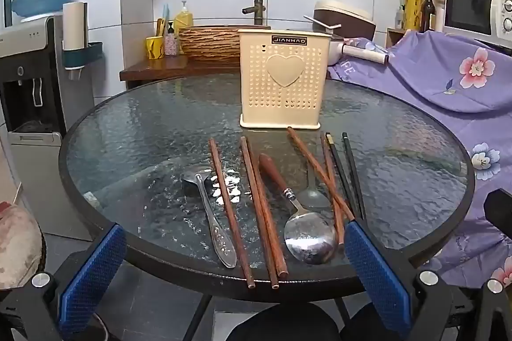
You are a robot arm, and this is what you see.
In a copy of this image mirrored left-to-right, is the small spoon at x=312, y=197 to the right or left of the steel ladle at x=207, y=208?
Left.
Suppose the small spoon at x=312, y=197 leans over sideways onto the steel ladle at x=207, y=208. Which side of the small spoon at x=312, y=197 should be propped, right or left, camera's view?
Left.
